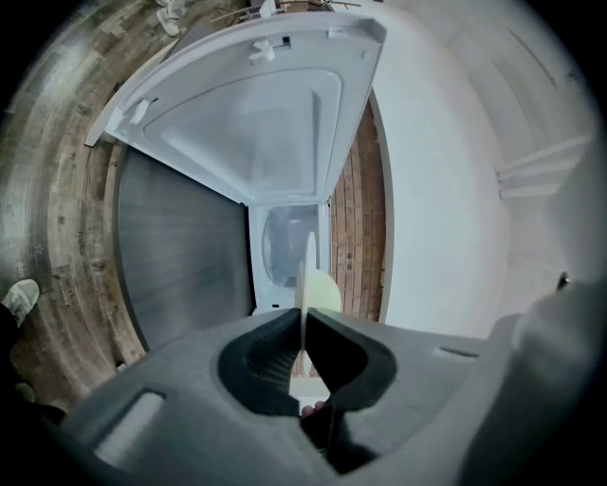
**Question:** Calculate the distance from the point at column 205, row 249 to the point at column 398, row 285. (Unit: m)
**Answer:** 0.990 metres

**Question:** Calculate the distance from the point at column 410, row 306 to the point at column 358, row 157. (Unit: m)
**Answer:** 1.062 metres

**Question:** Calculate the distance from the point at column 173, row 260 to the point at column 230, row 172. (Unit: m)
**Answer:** 0.160 metres

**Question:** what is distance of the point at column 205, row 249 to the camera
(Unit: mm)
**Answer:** 241 millimetres

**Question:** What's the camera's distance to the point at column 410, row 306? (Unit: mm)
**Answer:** 796 millimetres

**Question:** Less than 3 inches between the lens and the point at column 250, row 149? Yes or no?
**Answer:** no

